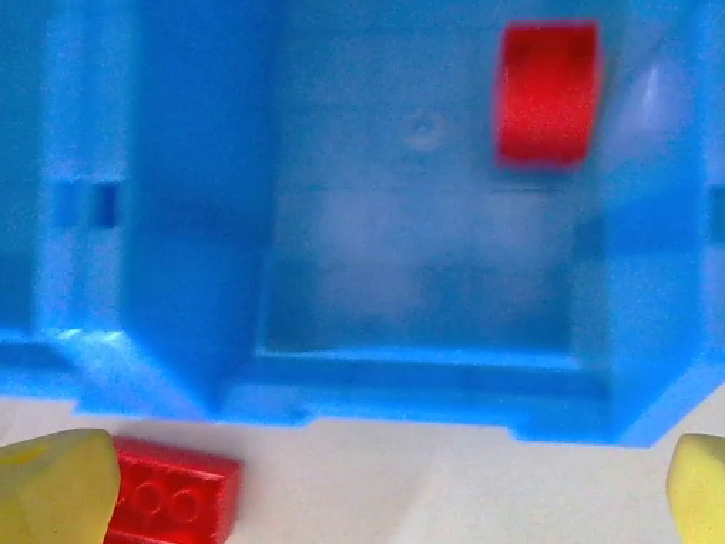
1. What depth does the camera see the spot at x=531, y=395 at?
approx. 17.8 cm
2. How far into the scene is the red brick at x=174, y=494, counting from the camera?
approx. 22.9 cm
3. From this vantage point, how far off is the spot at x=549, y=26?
approx. 19.8 cm
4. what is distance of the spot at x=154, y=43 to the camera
approx. 14.6 cm
